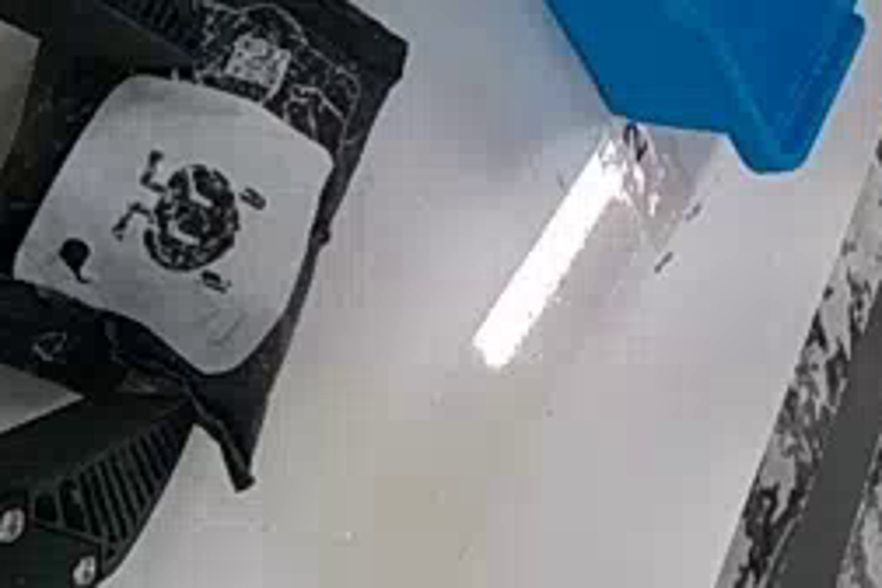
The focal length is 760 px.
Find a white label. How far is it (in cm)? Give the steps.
Location: (169, 236)
Edge pixels: (71, 157), (295, 272)
Span in the image = √((295 − 71)² + (272 − 157)²) = 252 px
True span ≈ 5.7 cm
Depth = focal length × true span ÷ span in the image = 760 × 5.7 ÷ 252 = 17.2 cm
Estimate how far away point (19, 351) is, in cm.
16.5
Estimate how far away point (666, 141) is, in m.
0.371
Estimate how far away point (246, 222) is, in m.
0.182
